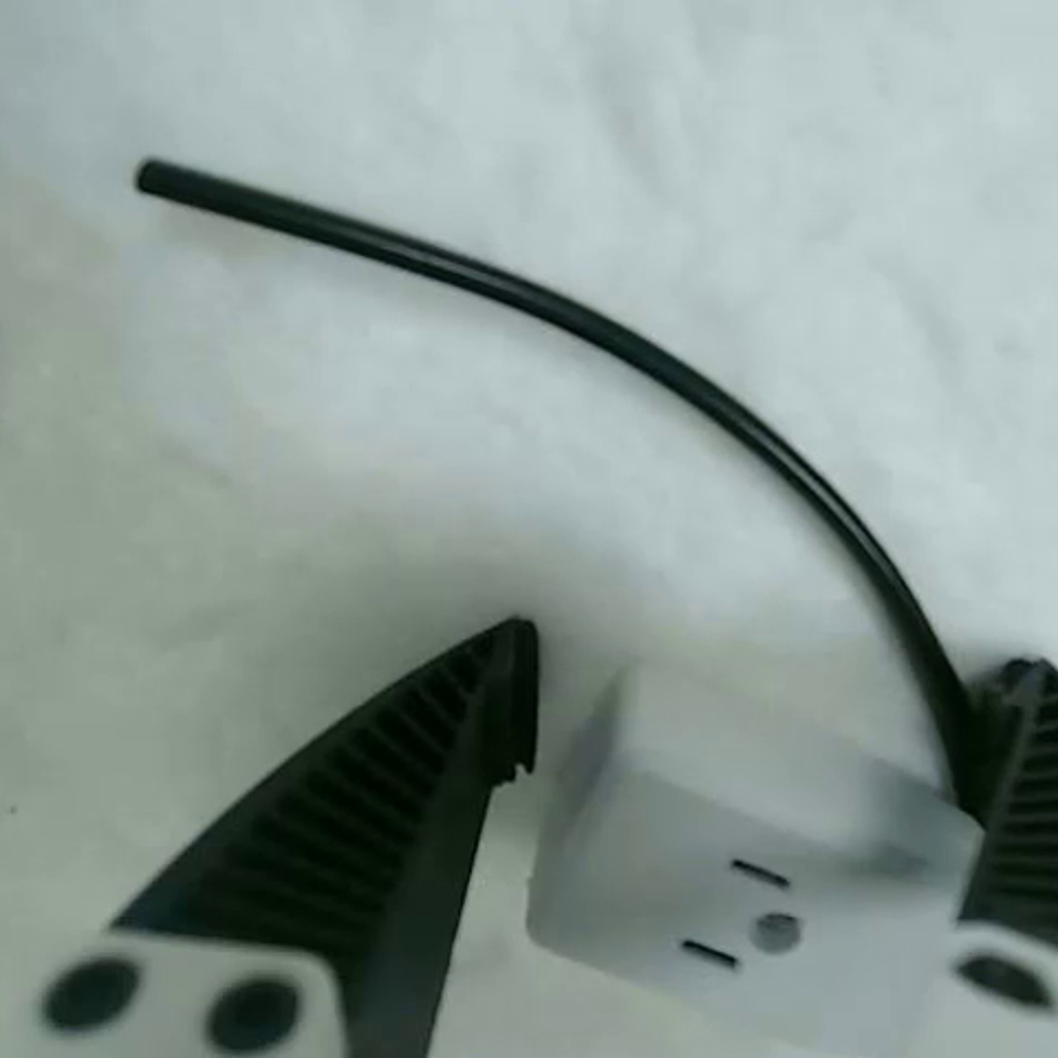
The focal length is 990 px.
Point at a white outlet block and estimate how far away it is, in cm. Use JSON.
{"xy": [743, 865], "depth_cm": 10.9}
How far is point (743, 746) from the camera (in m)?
0.111
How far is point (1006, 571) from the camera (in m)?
0.115
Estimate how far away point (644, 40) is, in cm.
9.8
